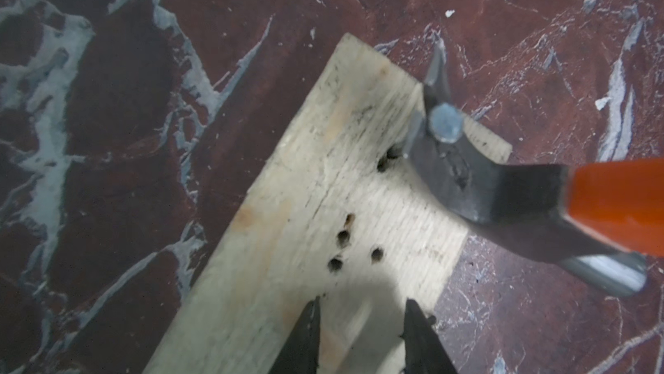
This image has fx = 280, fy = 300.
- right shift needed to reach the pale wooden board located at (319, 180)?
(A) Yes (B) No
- (B) No
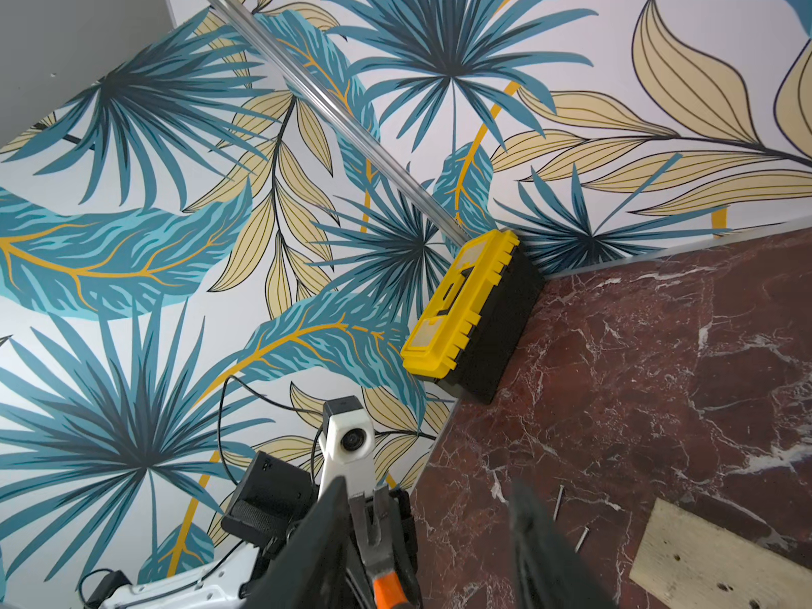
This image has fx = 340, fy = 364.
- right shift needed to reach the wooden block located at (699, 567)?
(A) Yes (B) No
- (A) Yes
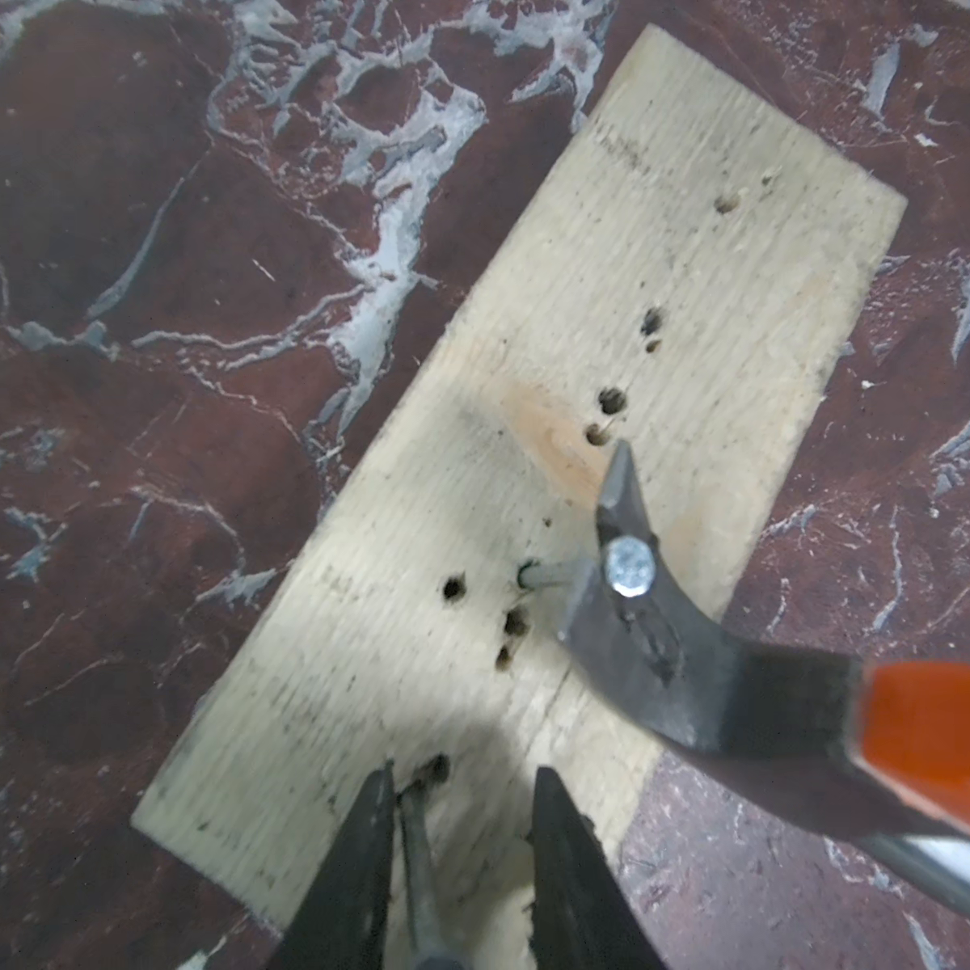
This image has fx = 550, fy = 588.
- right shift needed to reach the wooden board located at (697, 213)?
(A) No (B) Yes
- (B) Yes
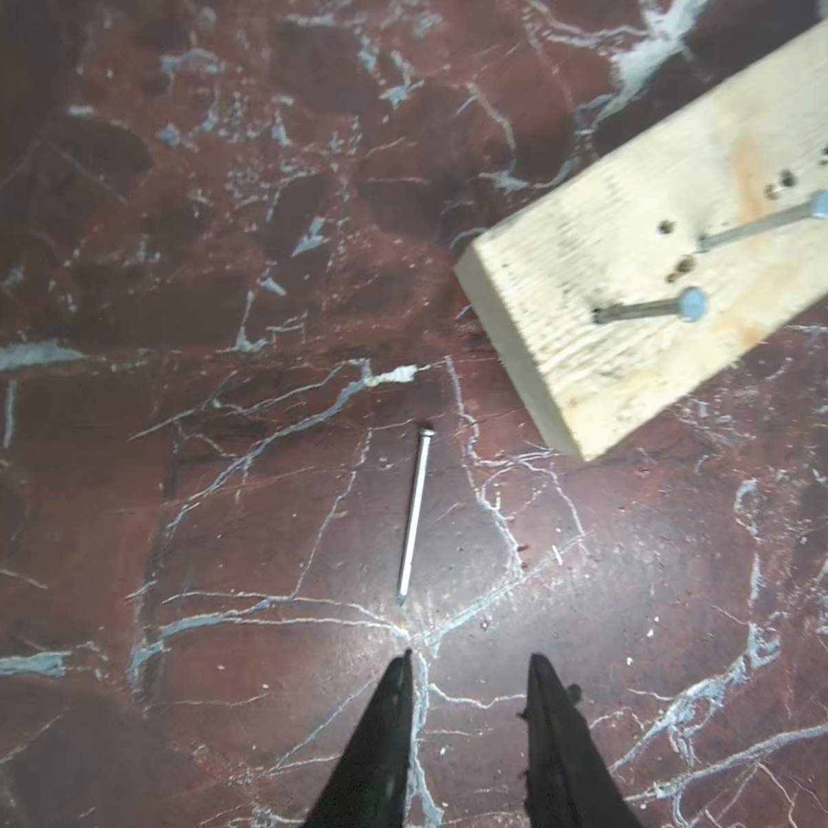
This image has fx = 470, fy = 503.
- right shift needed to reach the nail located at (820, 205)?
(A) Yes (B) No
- (A) Yes
